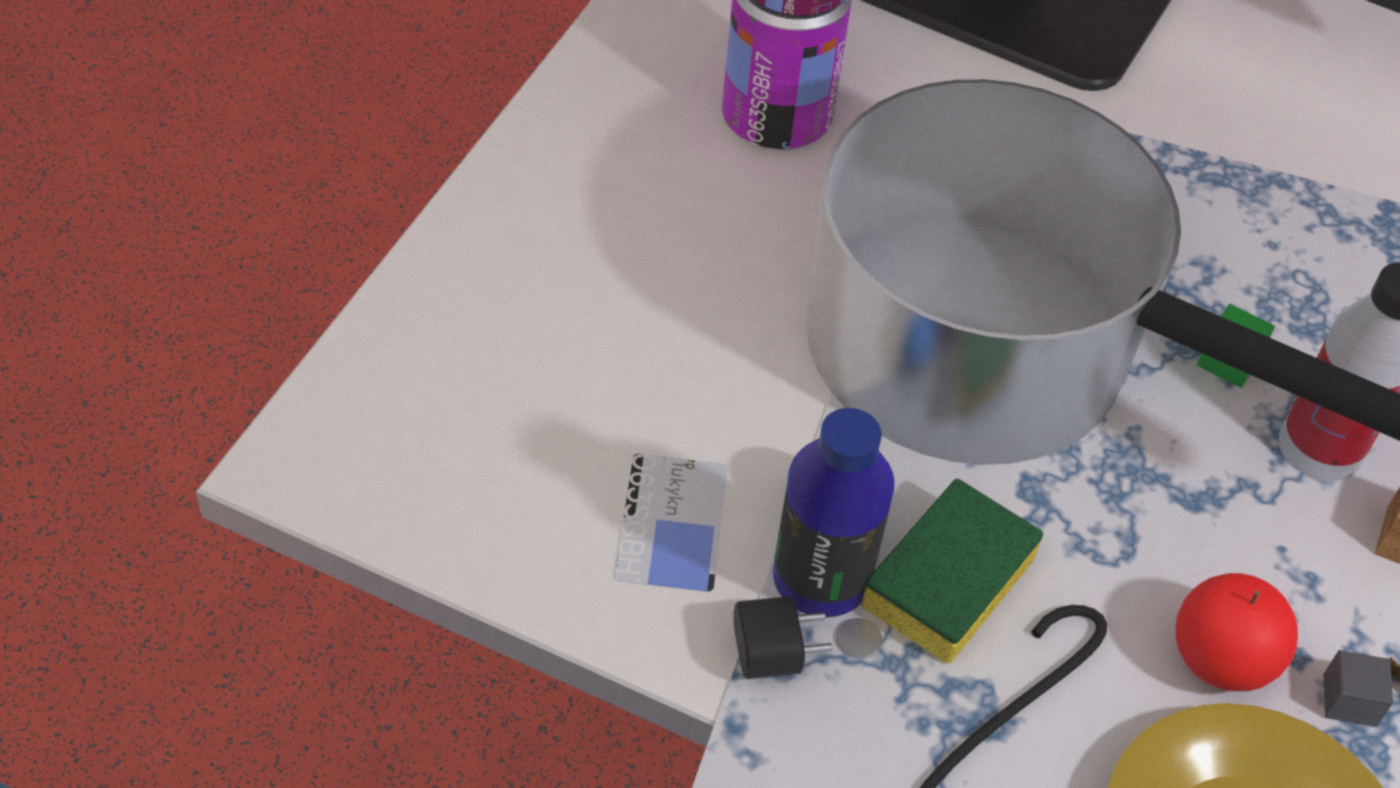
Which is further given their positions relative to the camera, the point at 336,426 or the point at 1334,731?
the point at 336,426

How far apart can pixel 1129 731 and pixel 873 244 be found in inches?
13.86

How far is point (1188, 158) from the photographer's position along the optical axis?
4.116ft

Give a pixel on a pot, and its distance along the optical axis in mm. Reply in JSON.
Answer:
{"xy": [1013, 258], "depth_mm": 1183}

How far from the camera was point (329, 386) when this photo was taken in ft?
3.592

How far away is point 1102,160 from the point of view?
1122mm

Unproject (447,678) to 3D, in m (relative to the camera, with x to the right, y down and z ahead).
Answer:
(-0.234, 0.264, 1.763)

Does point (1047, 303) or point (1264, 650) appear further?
point (1047, 303)

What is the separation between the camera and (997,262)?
118.0cm

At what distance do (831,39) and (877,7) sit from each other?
0.175 m

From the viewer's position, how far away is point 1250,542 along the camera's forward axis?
1.065 meters

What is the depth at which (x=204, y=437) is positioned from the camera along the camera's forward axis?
1.916m

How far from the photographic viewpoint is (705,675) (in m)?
0.992

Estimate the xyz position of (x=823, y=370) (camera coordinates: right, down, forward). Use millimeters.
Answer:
(72, -14, 1113)

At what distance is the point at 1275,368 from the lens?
0.982 meters

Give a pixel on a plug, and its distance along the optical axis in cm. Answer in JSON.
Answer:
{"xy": [772, 637], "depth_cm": 97.7}

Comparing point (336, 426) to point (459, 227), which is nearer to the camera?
point (336, 426)

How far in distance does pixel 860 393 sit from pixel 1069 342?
0.134 meters

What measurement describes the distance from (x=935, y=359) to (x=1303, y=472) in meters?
0.242
